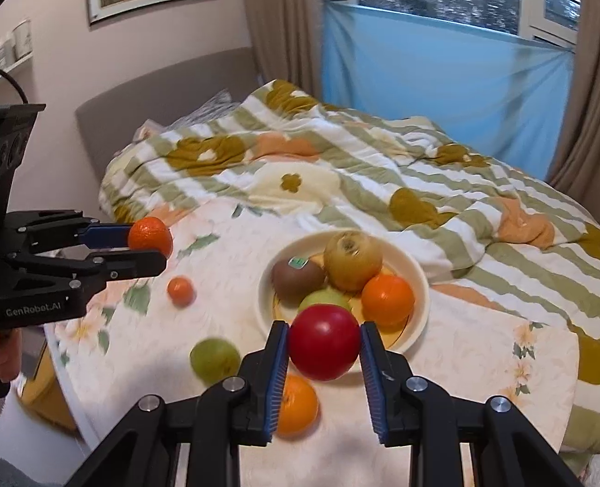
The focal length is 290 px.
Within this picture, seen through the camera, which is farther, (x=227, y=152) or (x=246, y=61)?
(x=246, y=61)

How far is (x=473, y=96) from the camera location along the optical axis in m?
1.053

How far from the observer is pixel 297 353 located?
0.352 feet

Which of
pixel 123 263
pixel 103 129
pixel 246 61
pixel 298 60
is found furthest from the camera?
pixel 246 61

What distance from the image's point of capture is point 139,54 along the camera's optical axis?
0.989 m

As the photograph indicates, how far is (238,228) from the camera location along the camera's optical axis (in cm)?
46.0

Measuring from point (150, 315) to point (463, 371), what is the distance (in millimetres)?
401

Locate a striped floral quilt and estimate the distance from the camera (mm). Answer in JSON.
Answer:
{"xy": [368, 174], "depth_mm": 853}

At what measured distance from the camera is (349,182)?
804 millimetres

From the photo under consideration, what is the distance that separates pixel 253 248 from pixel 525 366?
41.0cm

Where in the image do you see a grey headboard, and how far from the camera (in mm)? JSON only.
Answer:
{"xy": [160, 96], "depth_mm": 1156}

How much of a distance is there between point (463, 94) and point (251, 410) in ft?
4.964

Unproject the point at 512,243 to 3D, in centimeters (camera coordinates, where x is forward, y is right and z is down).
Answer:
(62.8, 58.8, -0.7)

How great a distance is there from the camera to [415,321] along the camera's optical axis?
0.911ft

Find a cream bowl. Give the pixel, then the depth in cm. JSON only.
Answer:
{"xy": [418, 313], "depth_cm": 28.3}

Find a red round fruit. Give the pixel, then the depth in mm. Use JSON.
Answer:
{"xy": [324, 341], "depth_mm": 104}

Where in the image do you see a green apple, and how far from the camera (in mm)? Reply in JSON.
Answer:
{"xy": [214, 359], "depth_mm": 246}

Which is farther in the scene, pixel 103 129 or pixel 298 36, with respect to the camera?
pixel 298 36

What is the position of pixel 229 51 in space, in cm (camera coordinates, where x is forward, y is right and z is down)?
(135.3, -43.9, -113.6)

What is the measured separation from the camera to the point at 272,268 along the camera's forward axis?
0.335 m

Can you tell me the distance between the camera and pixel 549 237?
59.1cm

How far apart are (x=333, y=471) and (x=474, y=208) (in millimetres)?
706

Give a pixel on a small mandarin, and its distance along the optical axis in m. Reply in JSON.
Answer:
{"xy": [181, 290], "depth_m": 0.342}
